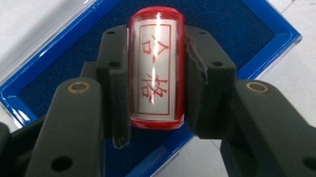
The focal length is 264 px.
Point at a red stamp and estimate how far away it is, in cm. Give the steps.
Position in the image: (156, 68)
Edges: (155, 6), (158, 128)
Size in the image = √((158 - 155)² + (128 - 6)²) = 122 px
Physical size ≈ 4.8 cm
Distance from the camera = focal length · physical size / size in the image = 264 · 4.8 / 122 = 10.4 cm
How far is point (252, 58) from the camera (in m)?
0.129
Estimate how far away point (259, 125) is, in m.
0.064
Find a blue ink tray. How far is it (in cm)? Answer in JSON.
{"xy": [199, 1], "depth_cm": 13.3}
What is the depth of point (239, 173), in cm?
7.6
